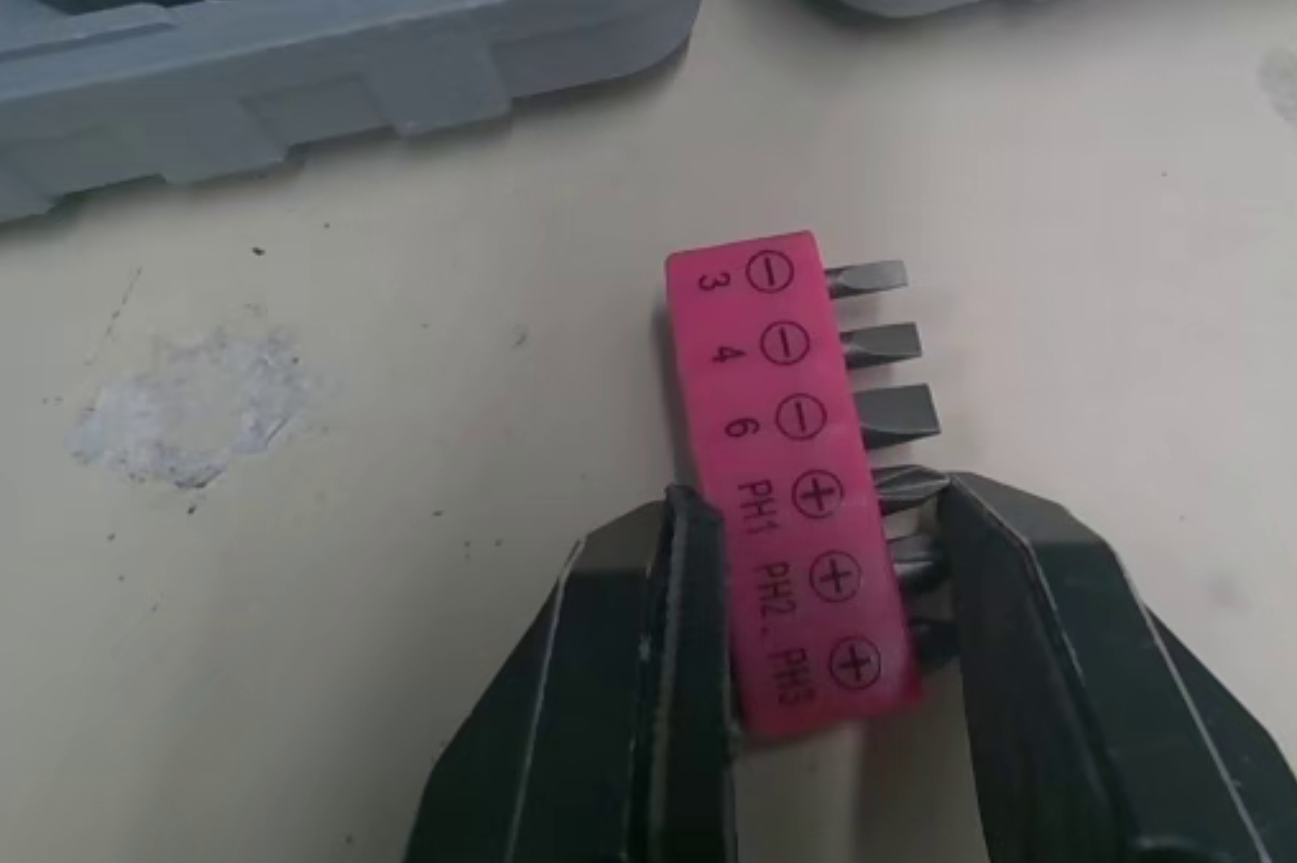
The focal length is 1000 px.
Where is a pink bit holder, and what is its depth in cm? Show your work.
Location: (767, 366)
Endpoints: (735, 242), (838, 724)
Size in the image = √((838 - 735)² + (724 - 242)²) = 493 px
Physical size ≈ 4.6 cm
Depth = focal length × physical size / size in the image = 1000 × 4.6 / 493 = 9.3 cm
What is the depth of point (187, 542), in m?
0.10
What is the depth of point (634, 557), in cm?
7.8
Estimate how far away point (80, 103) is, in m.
0.09
